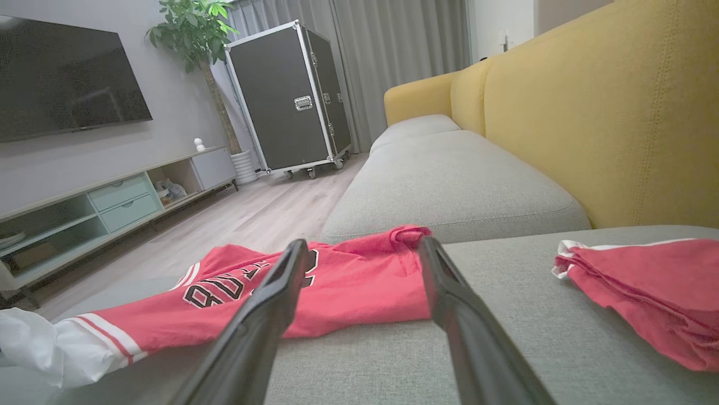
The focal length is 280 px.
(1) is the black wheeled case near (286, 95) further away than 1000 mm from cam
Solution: Yes.
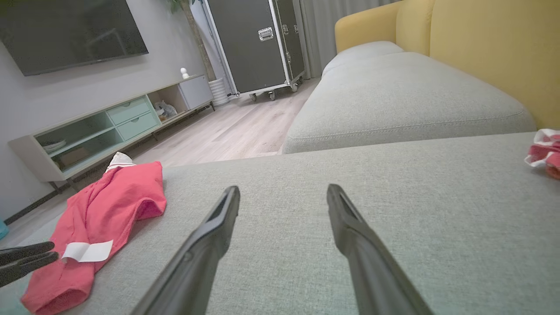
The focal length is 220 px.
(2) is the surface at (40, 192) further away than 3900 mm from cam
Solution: No.
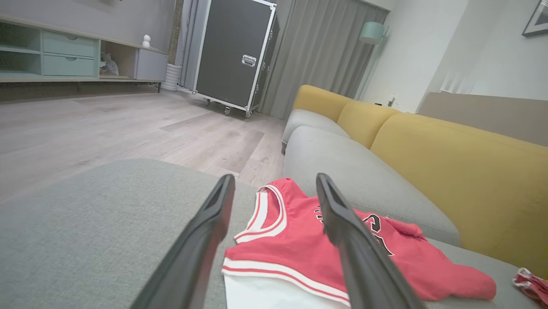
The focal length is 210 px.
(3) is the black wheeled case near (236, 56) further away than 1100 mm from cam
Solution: Yes.
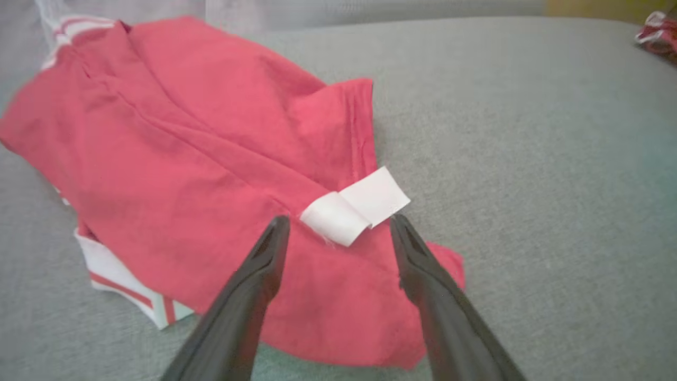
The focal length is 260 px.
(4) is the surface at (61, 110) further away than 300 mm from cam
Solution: No.
